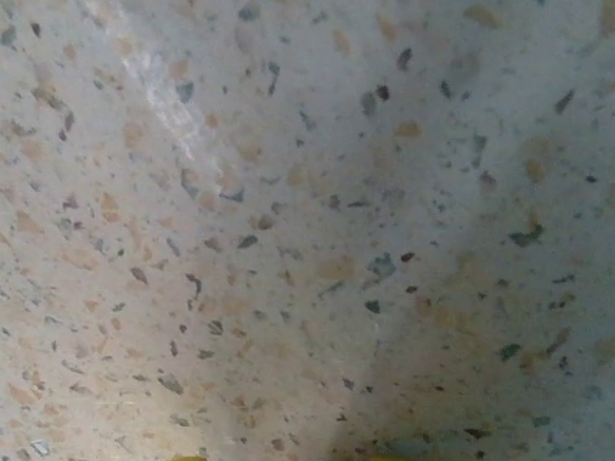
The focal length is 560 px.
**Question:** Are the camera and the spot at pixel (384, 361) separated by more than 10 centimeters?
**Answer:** No.

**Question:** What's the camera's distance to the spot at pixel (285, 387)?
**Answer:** 8.6 centimeters from the camera.

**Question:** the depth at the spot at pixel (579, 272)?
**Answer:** Close to 6.9 centimeters.

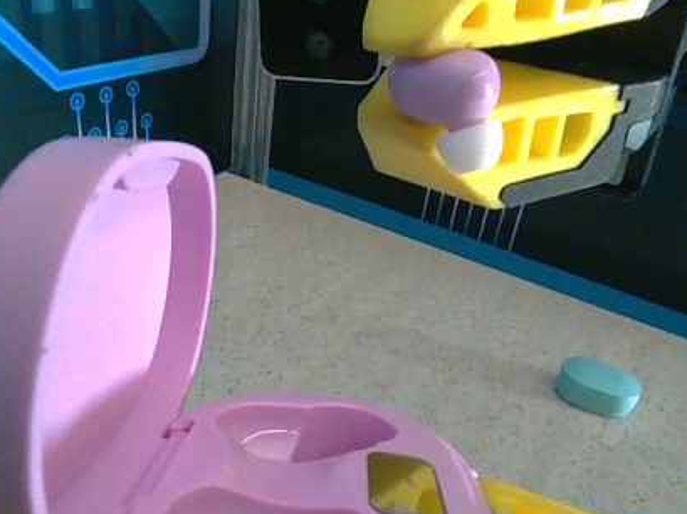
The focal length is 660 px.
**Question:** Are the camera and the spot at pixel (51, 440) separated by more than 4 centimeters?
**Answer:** Yes.

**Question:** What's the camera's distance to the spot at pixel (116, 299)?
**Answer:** 7.8 centimeters from the camera.

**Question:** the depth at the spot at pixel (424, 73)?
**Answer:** Close to 12.2 centimeters.

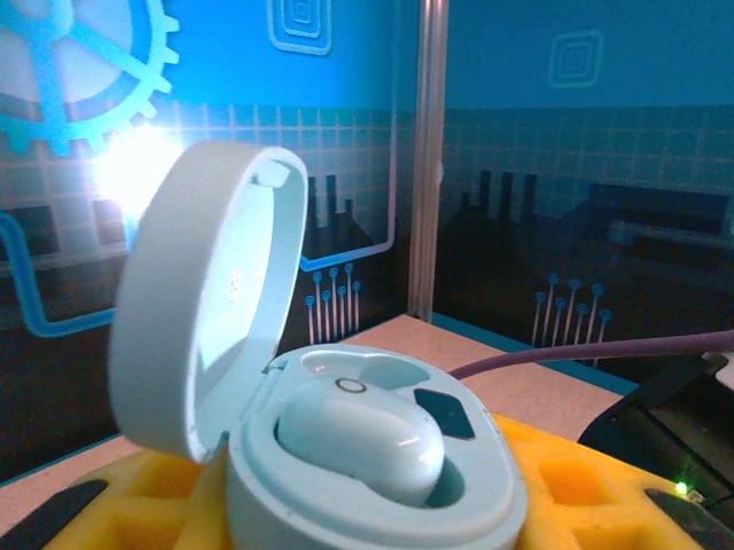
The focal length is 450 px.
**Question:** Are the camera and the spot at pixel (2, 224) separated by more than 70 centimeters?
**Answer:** No.

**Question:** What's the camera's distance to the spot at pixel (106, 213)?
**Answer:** 52.1 centimeters from the camera.

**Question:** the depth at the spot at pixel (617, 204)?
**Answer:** Close to 66.3 centimeters.

